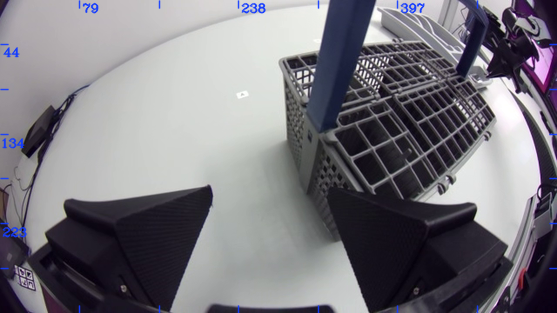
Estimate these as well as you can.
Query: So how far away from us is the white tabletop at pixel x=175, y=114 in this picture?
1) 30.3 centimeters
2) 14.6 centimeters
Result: 1
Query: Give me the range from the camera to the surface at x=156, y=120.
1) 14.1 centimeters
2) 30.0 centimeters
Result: 2
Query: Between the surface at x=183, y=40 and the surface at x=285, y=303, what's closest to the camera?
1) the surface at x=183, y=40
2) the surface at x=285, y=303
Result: 2
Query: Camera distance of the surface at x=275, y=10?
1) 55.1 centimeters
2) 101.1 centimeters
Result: 1
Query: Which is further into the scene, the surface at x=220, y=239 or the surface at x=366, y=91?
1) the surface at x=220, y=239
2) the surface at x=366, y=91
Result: 1
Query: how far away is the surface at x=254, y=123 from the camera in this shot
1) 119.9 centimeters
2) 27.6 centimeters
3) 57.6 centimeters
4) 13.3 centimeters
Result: 2
